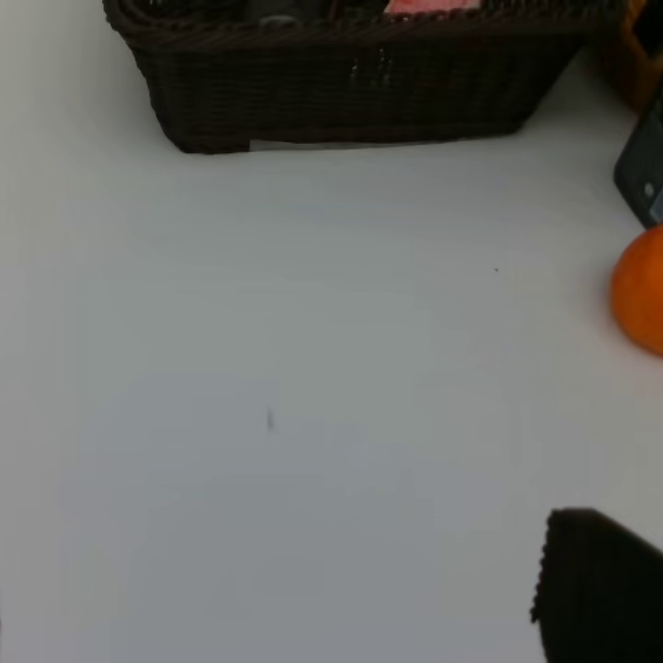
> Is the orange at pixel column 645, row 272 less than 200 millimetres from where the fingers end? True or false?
False.
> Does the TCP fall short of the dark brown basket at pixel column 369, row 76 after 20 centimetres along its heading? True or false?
True.
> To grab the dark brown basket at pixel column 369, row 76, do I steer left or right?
Right.
